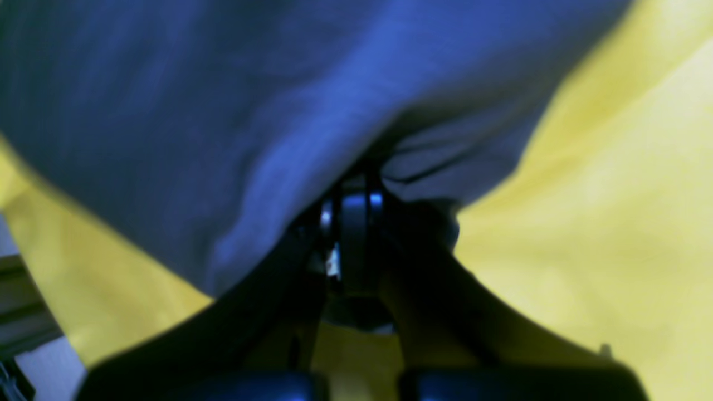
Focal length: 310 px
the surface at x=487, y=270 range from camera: 11.6 cm.
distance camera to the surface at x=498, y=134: 10.2 cm.
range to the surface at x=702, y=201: 10.3 cm.
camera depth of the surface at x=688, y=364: 11.2 cm.
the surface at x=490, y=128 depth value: 10.1 cm.
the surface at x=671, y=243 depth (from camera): 10.7 cm.
